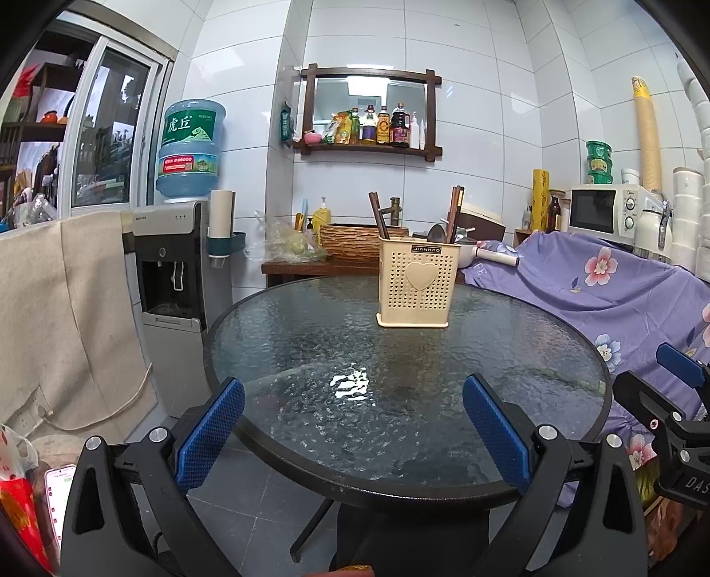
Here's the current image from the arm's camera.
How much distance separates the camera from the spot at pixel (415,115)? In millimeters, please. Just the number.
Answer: 1233
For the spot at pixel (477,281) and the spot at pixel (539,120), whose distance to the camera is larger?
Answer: spot at pixel (539,120)
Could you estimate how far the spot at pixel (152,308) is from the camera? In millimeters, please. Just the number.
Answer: 879
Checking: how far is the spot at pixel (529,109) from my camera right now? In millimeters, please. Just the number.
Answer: 1137
